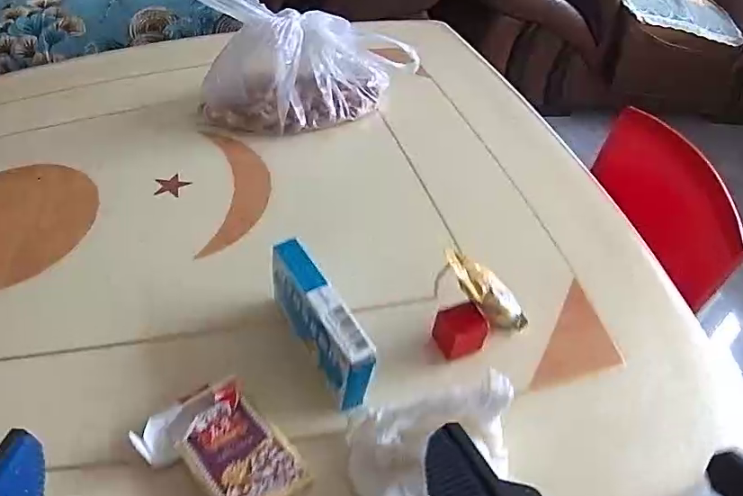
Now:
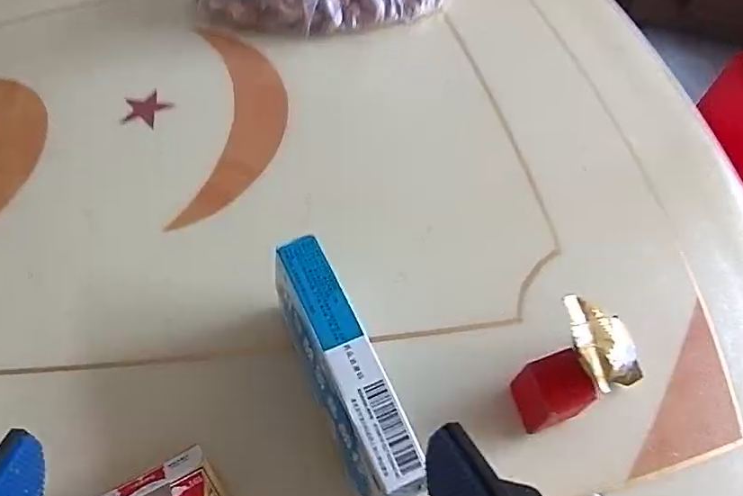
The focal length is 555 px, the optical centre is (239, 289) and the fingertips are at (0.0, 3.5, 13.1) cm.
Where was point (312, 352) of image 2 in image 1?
[299, 301]
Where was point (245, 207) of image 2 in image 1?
[248, 241]
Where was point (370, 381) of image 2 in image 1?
[337, 306]
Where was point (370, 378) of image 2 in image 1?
[337, 305]
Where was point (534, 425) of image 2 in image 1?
[451, 356]
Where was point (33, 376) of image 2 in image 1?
[103, 350]
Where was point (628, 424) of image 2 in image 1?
[524, 354]
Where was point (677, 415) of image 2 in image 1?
[565, 348]
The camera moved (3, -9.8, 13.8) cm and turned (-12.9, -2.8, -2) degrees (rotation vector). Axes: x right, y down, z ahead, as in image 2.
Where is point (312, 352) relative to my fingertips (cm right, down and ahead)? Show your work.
In image 1: (299, 301)
Lens distortion: small
Corrected for the turn = (299, 301) rotated by (12.9, 2.8, 2) degrees = (330, 177)
Shift in y = 177 − 352 = -175 px
Pixels from centre = 177 − 289 = -112 px
Depth = (focal length × move down − pixels from centre × move ahead) ÷ shift = (555 × (-9.8) − (-112) × 13.8) ÷ (-175) = (-5439 − (-1545.6)) ÷ (-175) = -3893.4 ÷ (-175) = 22.2 cm
Right of the camera = (x − centre x) × depth ÷ focal length = (312 − 239) × 22.2 ÷ 555 = 2.9 cm
Down from the camera = (y − centre y) × depth ÷ focal length = (352 − 289) × 22.2 ÷ 555 = 2.5 cm
Offset = (right, down, depth) − fingertips = (2.9, 2.5, 22.2) − (0.0, 3.5, 13.1) = (2.9, -1.0, 9.1) cm
If I closed now, would that point be between the fingertips? no
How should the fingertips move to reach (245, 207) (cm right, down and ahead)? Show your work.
In image 1: (248, 241)
Lens distortion: small
Corrected for the turn = (248, 241) rotated by (12.9, 2.8, 2) degrees = (280, 111)
Shift in y = 111 − 207 = -96 px
Pixels from centre = 111 − 289 = -178 px
Depth = (focal length × move down − pixels from centre × move ahead) ÷ shift = (555 × (-9.8) − (-178) × 13.8) ÷ (-96) = (-5439 − (-2456.4)) ÷ (-96) = -2982.6 ÷ (-96) = 31.1 cm
Right of the camera = (x − centre x) × depth ÷ focal length = (245 − 239) × 31.1 ÷ 555 = 0.3 cm
Down from the camera = (y − centre y) × depth ÷ focal length = (207 − 289) × 31.1 ÷ 555 = -4.6 cm
Offset = (right, down, depth) − fingertips = (0.3, -4.6, 31.1) − (0.0, 3.5, 13.1) = (0.3, -8.1, 18.0) cm
If I closed now, would that point be between the fingertips? no
